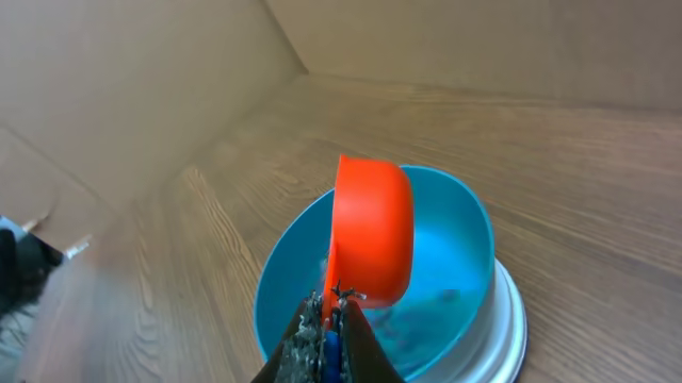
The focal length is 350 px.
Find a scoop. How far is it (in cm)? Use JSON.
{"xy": [372, 230], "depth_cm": 12.0}
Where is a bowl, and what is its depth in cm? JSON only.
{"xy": [458, 245], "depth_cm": 25.7}
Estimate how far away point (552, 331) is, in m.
0.233
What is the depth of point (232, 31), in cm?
86.3
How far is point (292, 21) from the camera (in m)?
0.789
